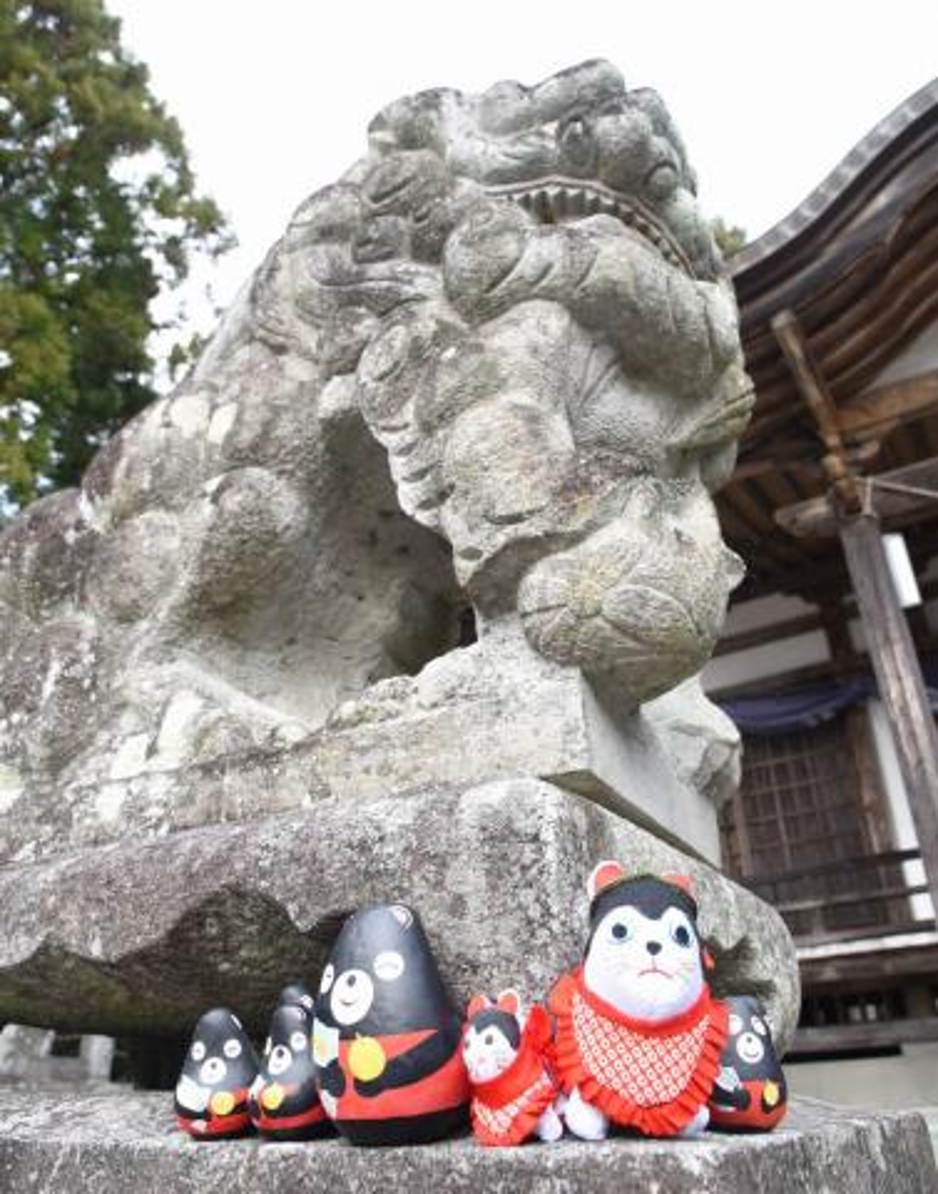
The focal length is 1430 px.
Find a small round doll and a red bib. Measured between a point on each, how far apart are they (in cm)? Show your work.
Small round doll: at (638, 1013), depth ≈ 77.1 cm
Red bib: at (638, 1058), depth ≈ 77.0 cm
Difference across the image ≈ 2.4 cm
Depth difference = 77.1 − 77.0 = 0.1 cm
Total distance = √(difference across the image² + depth difference²) = √(2.4² + 0.1²) = 2.4 cm
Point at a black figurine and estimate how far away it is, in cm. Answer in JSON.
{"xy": [389, 1033], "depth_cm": 78.7}
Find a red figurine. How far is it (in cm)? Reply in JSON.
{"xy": [511, 1073], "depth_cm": 77.5}
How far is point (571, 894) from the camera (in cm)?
88.6
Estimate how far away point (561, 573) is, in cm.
107.8
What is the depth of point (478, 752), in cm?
104.4
